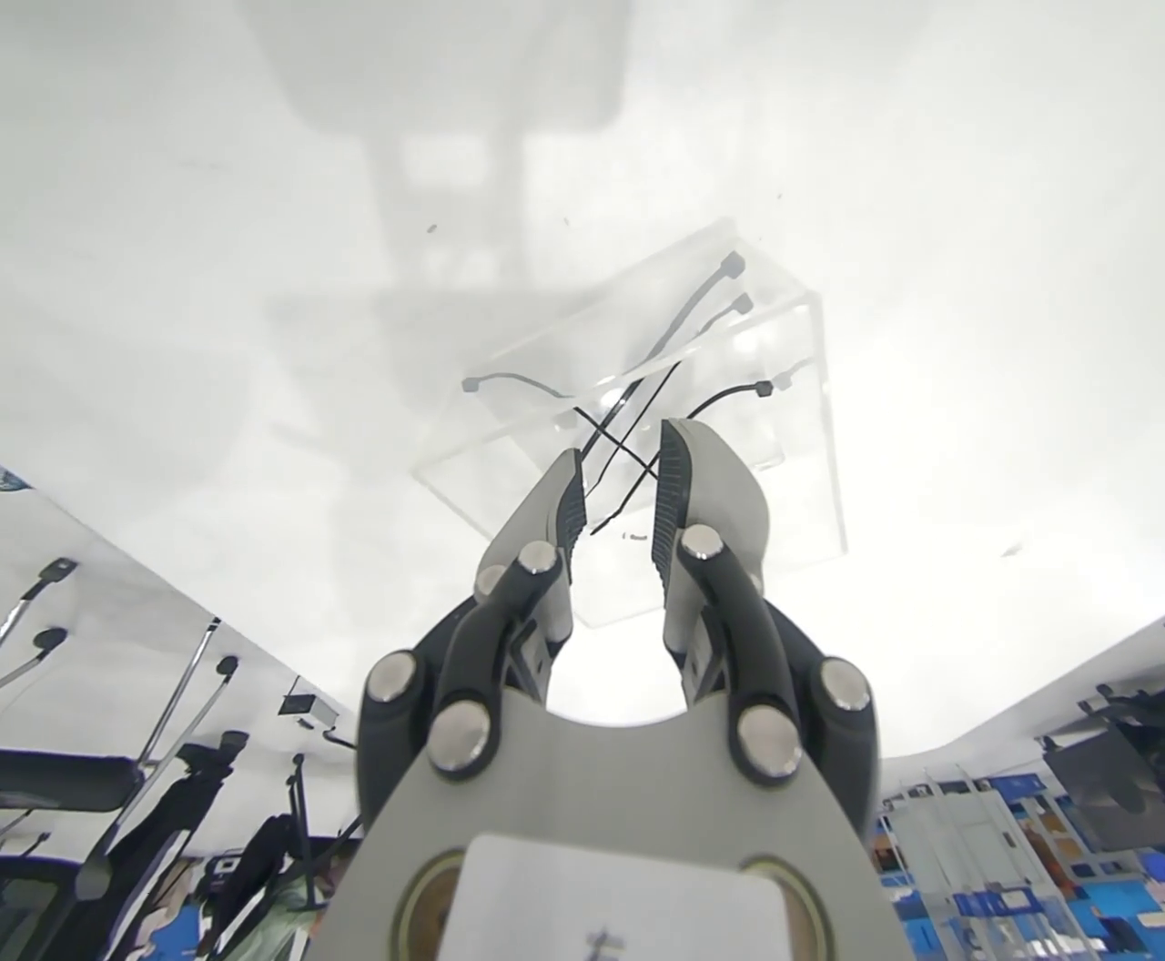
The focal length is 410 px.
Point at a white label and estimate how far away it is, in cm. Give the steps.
Position in the image: (528, 899)
Endpoints: (455, 897), (783, 897)
Apparent size = 783 - 455 = 328 px
Physical size: about 3.5 cm
Distance from the camera = focal length * physical size / apparent size = 410 * 3.5 / 328 = 4.4 cm
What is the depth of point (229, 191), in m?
0.093
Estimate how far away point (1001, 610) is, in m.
0.262
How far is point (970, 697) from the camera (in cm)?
37.5
